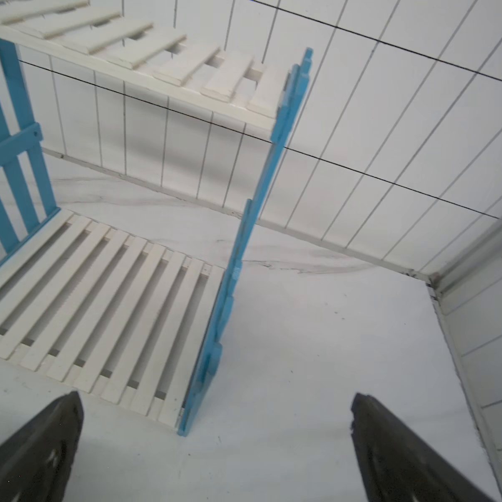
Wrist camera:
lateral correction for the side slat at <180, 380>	4.3 cm left
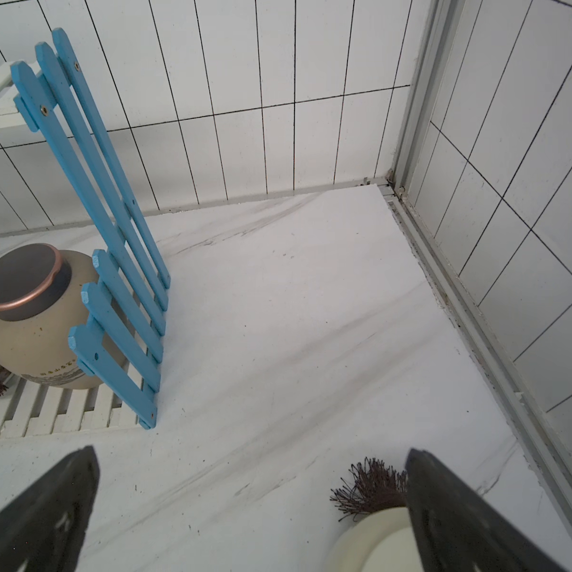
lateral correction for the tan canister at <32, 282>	18.9 cm left
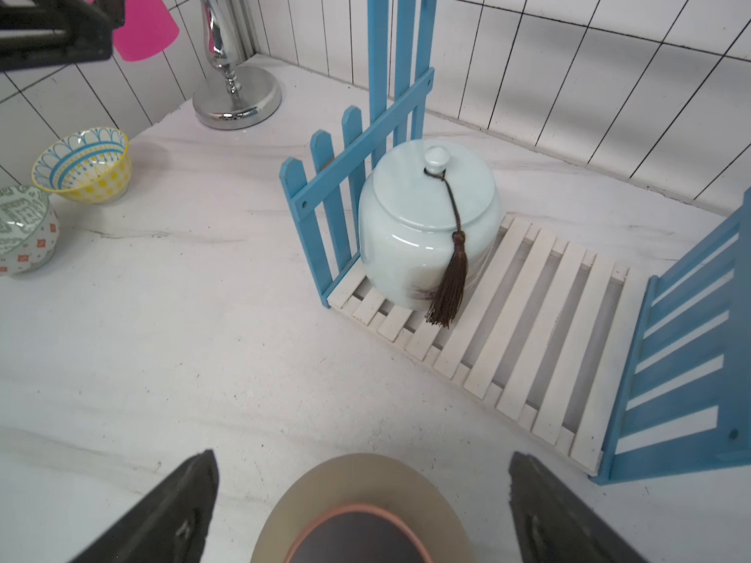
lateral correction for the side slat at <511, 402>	13.7 cm right
